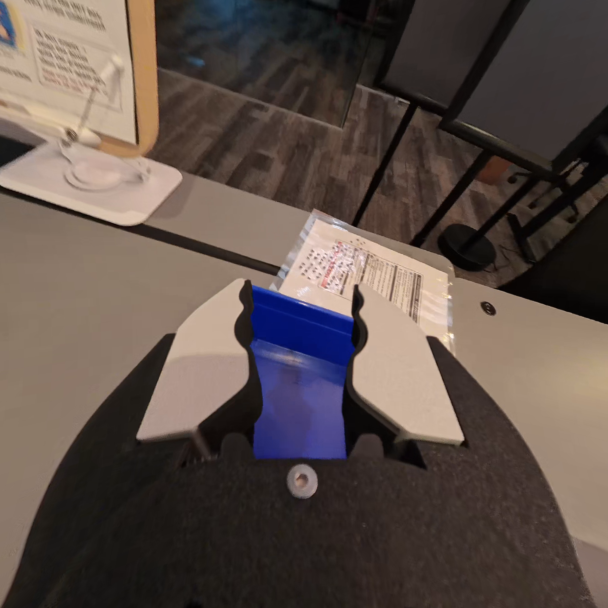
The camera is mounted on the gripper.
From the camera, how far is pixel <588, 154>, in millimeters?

Close to 1999 millimeters.

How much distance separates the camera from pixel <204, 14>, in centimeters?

Somewhere near 336.8 centimeters.

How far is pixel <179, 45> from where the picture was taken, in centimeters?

About 264.4 centimeters from the camera.

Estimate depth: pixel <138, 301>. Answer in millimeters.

That's 337 millimeters.

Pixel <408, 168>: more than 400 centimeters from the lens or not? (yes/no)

No.

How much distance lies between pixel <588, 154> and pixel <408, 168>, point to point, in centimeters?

Approximately 132.9 centimeters.

